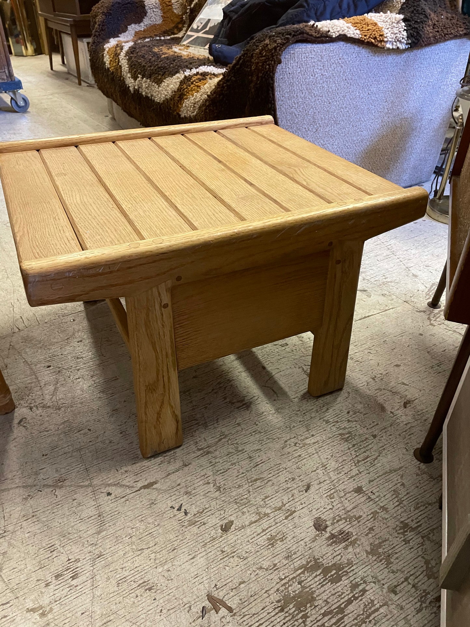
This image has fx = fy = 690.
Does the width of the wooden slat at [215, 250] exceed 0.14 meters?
No
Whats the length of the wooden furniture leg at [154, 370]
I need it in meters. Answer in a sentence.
It's about 0.276 meters long.
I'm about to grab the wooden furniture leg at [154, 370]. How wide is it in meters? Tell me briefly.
Roughly 0.073 meters.
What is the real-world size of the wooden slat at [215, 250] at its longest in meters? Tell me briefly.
0.639 meters end to end.
